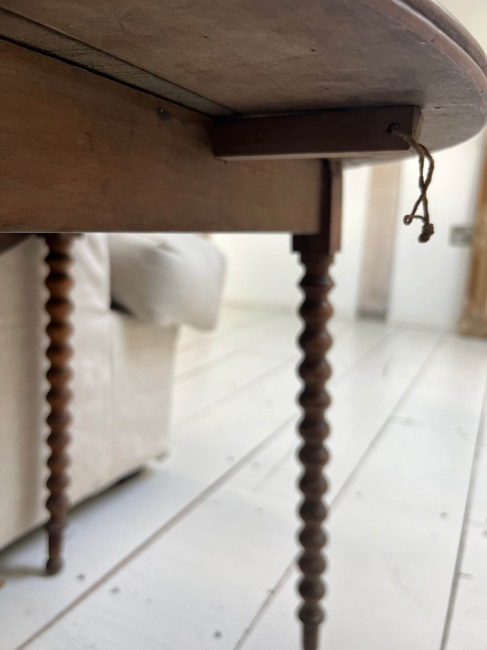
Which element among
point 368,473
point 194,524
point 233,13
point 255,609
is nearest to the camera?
point 233,13

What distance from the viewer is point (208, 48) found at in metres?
0.31

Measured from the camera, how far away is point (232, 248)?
10.5 feet

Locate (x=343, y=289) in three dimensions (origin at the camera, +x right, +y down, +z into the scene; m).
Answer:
(0.54, -0.19, 2.91)

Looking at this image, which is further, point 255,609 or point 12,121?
point 255,609

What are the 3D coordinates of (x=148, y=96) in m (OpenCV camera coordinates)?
(-0.07, -0.16, 0.37)

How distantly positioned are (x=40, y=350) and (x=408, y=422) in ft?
3.30

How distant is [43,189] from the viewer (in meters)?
0.30

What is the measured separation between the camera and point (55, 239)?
720 millimetres

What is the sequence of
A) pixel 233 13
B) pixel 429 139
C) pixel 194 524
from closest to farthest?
pixel 233 13
pixel 429 139
pixel 194 524

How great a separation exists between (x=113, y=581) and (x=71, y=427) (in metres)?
0.25

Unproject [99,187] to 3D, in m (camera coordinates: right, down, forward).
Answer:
(-0.09, -0.09, 0.34)

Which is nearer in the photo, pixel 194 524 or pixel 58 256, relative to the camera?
pixel 58 256

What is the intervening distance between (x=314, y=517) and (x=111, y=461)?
468 mm

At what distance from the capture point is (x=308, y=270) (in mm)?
626

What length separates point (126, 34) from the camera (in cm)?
29

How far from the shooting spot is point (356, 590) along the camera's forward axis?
77 cm

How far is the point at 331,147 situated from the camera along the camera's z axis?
0.41 meters

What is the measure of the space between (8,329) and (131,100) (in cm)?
49

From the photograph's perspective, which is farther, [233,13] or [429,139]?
[429,139]

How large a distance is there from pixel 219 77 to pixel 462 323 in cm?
241

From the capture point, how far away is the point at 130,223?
0.36 metres

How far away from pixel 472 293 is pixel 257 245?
1.20 metres
